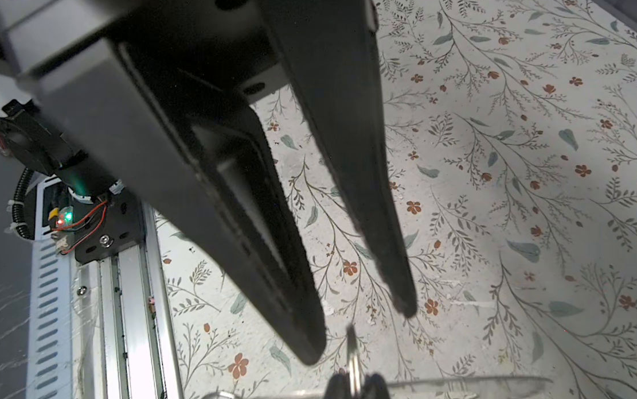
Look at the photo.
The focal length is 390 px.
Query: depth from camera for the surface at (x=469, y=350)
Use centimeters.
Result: I'd estimate 34.2 centimeters.
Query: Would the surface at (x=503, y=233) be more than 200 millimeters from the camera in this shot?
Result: yes
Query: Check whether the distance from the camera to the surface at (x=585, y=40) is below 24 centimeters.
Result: no
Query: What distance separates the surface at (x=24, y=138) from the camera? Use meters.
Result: Somewhere near 0.387 meters.
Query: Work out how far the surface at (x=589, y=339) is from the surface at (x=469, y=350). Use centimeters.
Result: Best guess: 10.8 centimeters.
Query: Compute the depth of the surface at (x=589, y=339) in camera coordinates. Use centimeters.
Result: Around 32.8 centimeters.
